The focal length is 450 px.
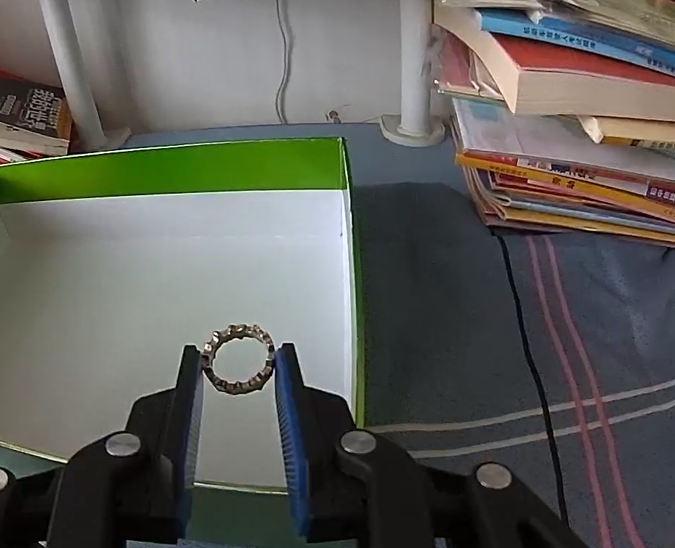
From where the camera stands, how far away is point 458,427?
198 millimetres

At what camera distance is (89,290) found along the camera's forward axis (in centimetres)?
25.5

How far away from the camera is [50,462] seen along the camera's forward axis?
0.337ft

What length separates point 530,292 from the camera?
25.5 centimetres

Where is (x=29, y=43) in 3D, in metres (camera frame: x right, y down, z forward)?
(-0.358, -0.281, 0.390)

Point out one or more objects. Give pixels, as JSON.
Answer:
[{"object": "beaded ring", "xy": [238, 371]}]

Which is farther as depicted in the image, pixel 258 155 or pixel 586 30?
pixel 258 155

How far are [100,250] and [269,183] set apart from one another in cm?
12.7

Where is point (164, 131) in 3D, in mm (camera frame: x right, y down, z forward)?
(-203, -172, 487)

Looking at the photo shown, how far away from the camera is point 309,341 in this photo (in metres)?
0.23

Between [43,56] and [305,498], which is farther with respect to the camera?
[43,56]

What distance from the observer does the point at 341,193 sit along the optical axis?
0.27m

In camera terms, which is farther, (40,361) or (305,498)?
(40,361)

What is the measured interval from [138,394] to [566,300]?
9.83 inches

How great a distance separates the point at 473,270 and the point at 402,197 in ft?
0.27

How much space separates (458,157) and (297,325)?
0.575 feet

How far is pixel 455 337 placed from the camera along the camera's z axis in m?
0.24

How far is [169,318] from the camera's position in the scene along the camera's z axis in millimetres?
243
